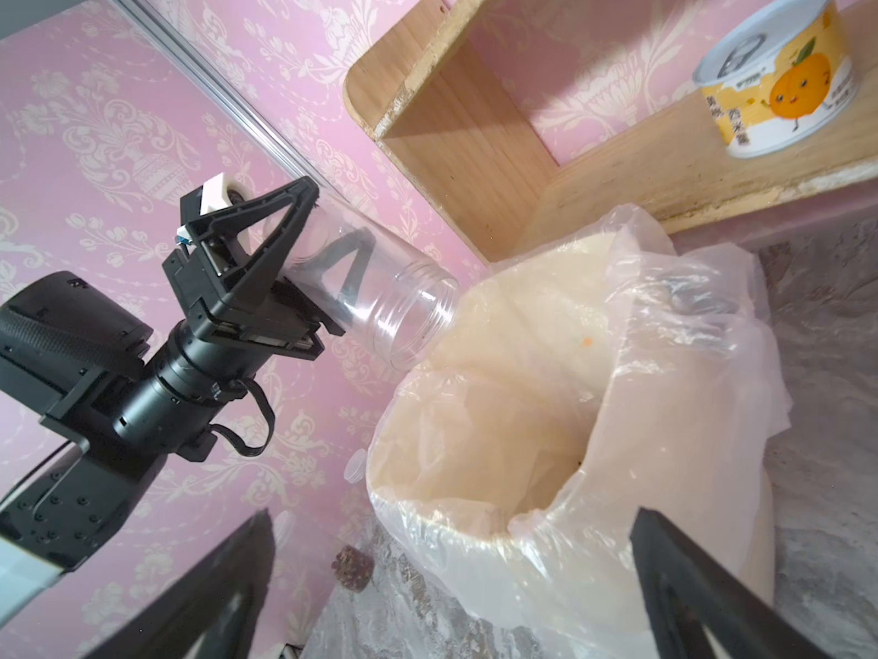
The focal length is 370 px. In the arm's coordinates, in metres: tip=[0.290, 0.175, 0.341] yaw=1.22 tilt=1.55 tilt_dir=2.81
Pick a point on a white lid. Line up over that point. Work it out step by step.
White lid: at (747, 53)
Spot straight below the gripper: below the picture
Offset right in the picture ~ 0.225 m
Offset up in the picture ~ 0.234 m
Picture right, in the arm's axes = (cos(yaw), sin(yaw)) = (cos(1.22), sin(1.22)) = (0.344, 0.939)
Picture up, in the arm's axes = (-sin(yaw), cos(yaw)) = (-0.939, 0.344)
Move = offset right * picture right + offset up * picture up = 0.225 * (0.344, 0.939) + 0.234 * (-0.939, 0.344) = (-0.142, 0.292) m
Goal = tip + move = (0.290, 0.175) + (-0.142, 0.292) = (0.148, 0.467) m
Distance to move = sqrt((-0.142)**2 + 0.292**2) = 0.325 m
Lined up before moving (within 0.02 m)? 0.325 >= 0.02, so no
